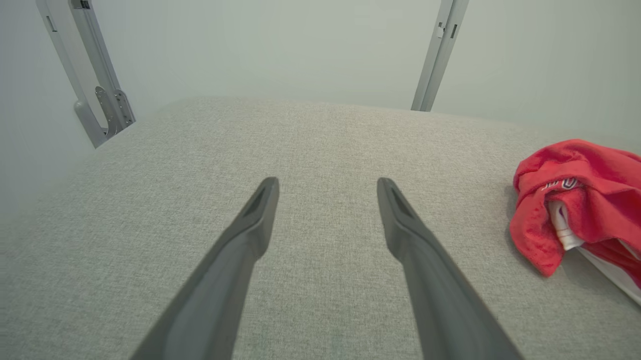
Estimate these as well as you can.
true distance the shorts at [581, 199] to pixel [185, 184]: 37 cm
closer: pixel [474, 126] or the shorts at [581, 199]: The shorts at [581, 199]
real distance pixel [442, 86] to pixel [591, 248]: 67 cm
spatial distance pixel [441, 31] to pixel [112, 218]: 82 cm
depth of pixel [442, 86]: 76 cm
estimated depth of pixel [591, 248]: 20 cm
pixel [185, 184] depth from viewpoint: 26 cm
